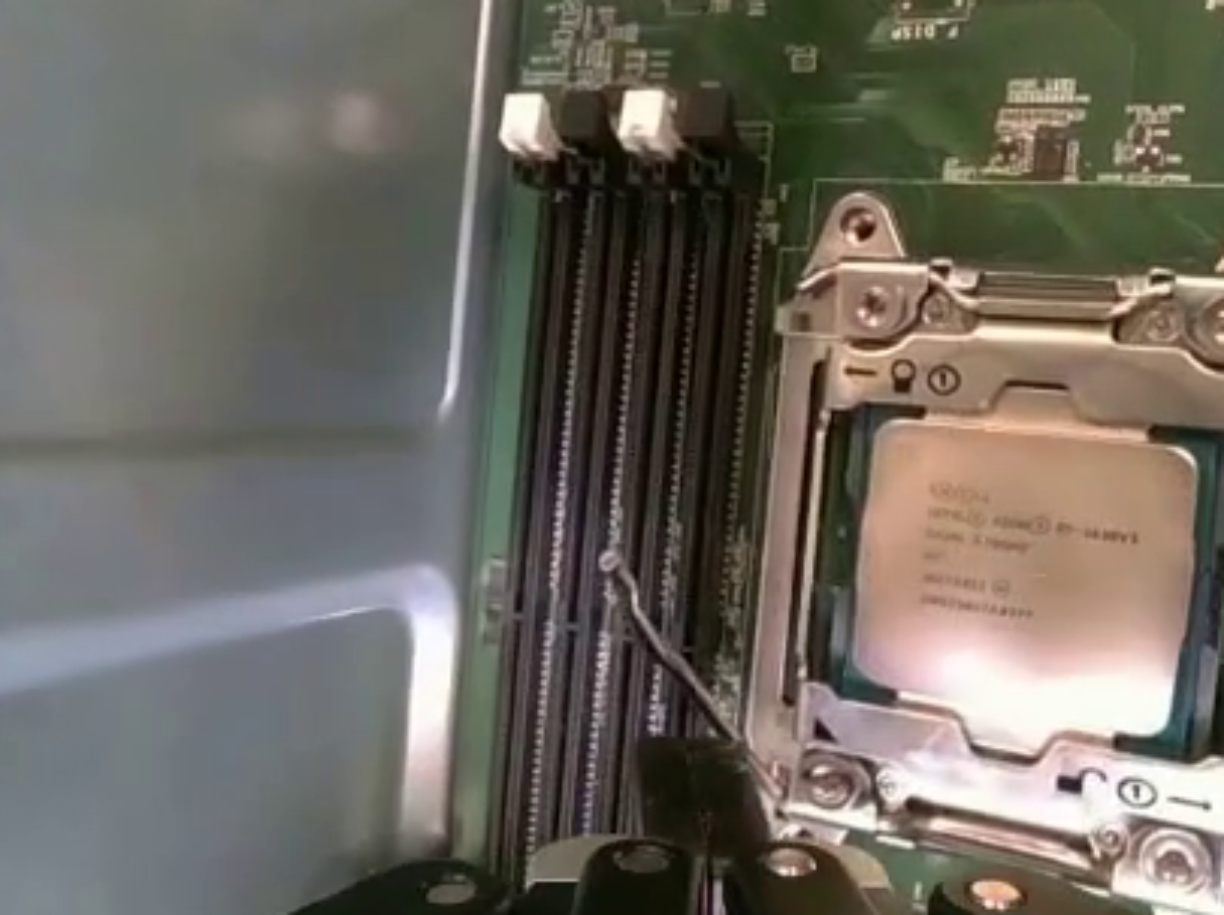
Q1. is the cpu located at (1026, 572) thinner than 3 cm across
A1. No

